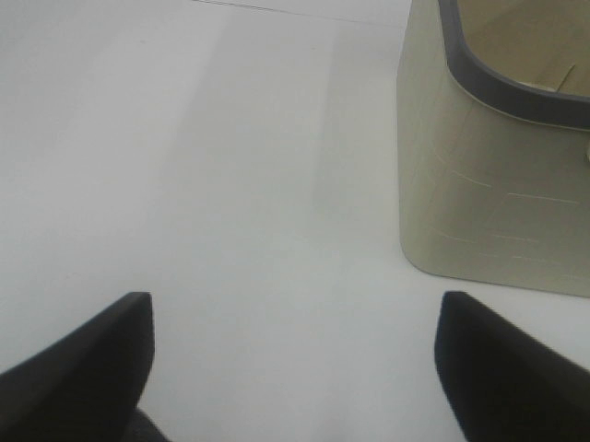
> Find the real distance, not the image one, between the surface at column 345, row 195 and the beige bin near column 479, row 203. Roughly is fine. Don't use digits.
Sixteen centimetres
> I'd like the distance from the camera to the surface at column 345, row 195. Roughly is fine. Don't use digits.
Forty-seven centimetres
> Say the depth of the beige bin near column 479, row 203. Roughly is fine. Don't use digits.
Thirty-two centimetres
> From this vantage point, how far off is the surface at column 383, row 168? Roughly is fine. Don't use digits.
Forty-nine centimetres
> Camera distance of the surface at column 440, row 134? Roughly is fine. Don't use digits.
Thirty-one centimetres
> Given 20 centimetres, is the surface at column 557, row 336 nearer the camera than that? Write 1 for yes and 0 for no.
0
